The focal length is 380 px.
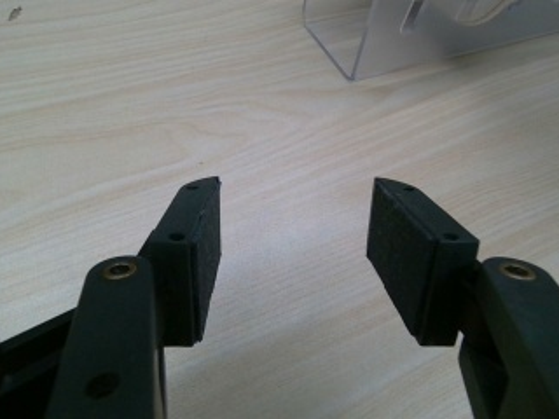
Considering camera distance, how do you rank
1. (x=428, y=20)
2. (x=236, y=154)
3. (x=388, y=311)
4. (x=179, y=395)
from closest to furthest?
(x=179, y=395) → (x=388, y=311) → (x=236, y=154) → (x=428, y=20)

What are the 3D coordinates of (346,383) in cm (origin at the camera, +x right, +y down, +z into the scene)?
(2.4, 6.2, 13.6)

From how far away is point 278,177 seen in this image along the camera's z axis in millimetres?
183

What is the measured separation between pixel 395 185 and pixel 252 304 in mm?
74

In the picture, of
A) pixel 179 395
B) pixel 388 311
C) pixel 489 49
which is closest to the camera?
pixel 179 395

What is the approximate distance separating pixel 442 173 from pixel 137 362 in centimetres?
18.0

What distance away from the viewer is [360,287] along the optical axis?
0.514ft

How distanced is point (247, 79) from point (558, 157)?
0.18m

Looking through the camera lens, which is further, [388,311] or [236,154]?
[236,154]

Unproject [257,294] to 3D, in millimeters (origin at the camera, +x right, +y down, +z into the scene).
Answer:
(-9, 34, 150)

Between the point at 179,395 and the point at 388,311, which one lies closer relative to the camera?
the point at 179,395

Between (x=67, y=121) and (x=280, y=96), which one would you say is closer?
(x=67, y=121)

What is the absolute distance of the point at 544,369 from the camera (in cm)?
5.1

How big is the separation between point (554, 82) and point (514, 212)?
12.0 centimetres

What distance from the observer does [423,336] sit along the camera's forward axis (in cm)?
8.6

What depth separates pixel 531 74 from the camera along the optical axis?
249 millimetres

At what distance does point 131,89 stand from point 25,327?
5.08 inches

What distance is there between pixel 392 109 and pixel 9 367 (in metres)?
0.21

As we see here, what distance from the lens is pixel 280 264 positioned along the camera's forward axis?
0.519ft

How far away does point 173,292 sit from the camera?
0.08m

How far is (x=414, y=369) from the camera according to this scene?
0.14m

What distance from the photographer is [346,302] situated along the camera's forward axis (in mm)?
152

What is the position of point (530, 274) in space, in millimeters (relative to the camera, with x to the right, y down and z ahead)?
(48, 12, 73)
